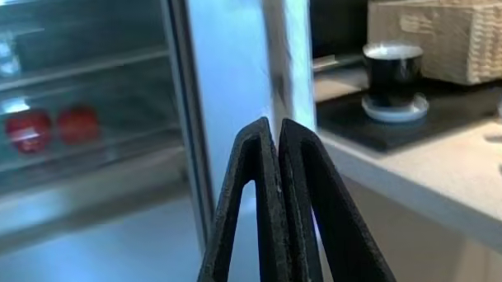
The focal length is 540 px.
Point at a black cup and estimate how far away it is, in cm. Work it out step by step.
Pixel: (391, 58)
Endpoints: (368, 74), (419, 74)
Size in pixels = 419 − 368 = 51 px
Actual size ≈ 8.1 cm
Distance = focal length × actual size / size in pixels = 540 × 8.1 / 51 = 85.8 cm
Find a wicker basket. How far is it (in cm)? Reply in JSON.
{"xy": [490, 30], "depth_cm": 91.6}
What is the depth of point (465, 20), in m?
0.910
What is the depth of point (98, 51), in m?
0.821
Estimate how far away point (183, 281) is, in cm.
87.5
